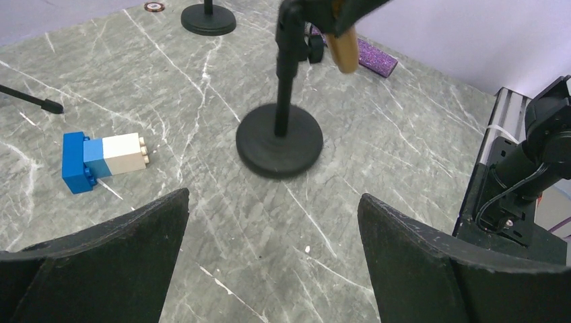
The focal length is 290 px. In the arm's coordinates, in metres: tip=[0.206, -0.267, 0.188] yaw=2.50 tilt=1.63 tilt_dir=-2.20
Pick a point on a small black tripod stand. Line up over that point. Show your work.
Small black tripod stand: at (52, 107)
Where the gripper would land: (252, 302)
Offset right in the picture ≈ -0.285 m
Offset up in the picture ≈ 0.219 m
Picture right, in the arm's axes = (cos(yaw), sin(yaw)) = (cos(2.50), sin(2.50)) = (-0.801, 0.598)
Picture up, in the arm's axes = (-sin(yaw), cos(yaw)) = (-0.598, -0.801)
Move = offset right × picture right + offset up × picture up = -0.285 × (-0.801, 0.598) + 0.219 × (-0.598, -0.801) = (0.097, -0.346) m
Target = tip + move = (0.206, -0.267) + (0.097, -0.346) = (0.303, -0.613) m
Length of the move = √(0.097² + (-0.346)²) = 0.359 m
Lined up already (within 0.02 m)? 0.359 ≥ 0.02, so no
